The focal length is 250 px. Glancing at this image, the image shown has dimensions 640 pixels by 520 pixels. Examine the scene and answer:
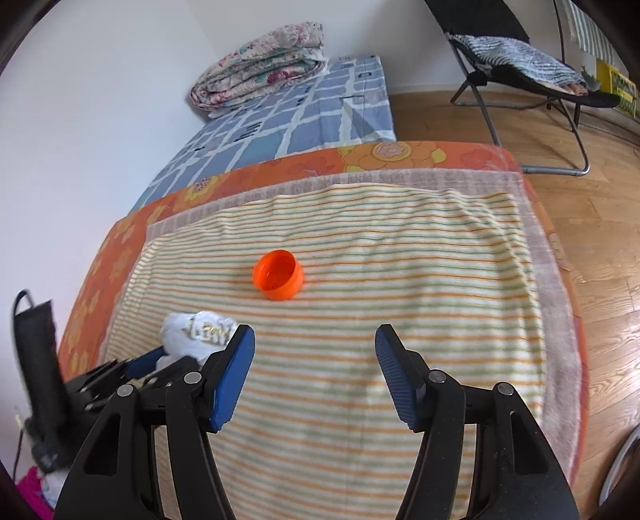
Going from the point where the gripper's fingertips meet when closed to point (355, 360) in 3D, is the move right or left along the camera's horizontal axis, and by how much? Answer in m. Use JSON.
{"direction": "right", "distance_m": 0.031}

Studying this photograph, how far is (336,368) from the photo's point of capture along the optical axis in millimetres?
181

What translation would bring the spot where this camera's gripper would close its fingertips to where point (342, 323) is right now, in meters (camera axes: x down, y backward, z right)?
(0.012, -0.071, 0.022)

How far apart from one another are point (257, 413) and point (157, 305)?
22.2cm

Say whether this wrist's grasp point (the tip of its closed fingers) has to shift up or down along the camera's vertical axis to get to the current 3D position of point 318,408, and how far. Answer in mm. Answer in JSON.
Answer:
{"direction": "down", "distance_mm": 74}

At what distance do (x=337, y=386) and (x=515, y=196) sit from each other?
0.276 meters

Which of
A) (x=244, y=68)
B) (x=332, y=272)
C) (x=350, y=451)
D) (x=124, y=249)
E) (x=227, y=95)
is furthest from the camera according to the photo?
(x=227, y=95)

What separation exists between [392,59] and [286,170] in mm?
1319

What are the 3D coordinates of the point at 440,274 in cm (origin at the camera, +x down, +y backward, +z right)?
(0.8, -19.2, 10.8)

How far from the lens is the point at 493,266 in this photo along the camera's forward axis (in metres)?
0.178

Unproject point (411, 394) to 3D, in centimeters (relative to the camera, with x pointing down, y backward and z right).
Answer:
(4.2, -6.7, 3.1)

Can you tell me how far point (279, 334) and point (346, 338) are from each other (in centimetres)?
6.1

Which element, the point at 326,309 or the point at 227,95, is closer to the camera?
the point at 326,309

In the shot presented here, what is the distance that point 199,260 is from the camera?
0.311 metres

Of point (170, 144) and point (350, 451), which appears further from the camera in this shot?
point (170, 144)

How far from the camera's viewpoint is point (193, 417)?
0.178ft

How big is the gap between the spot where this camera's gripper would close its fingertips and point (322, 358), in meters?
0.072

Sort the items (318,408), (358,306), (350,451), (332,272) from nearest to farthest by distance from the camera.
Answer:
(350,451), (318,408), (358,306), (332,272)

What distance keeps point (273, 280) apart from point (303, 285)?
32 millimetres

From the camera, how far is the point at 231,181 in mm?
443

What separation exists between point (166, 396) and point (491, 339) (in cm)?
20.5

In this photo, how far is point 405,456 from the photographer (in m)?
0.126

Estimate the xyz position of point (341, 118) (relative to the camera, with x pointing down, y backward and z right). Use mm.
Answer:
(-344, -500, 63)

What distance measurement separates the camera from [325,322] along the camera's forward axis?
0.676 feet

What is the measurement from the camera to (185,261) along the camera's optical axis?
1.058 ft

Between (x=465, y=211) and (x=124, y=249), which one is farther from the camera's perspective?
(x=124, y=249)

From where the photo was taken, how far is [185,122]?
3.328ft
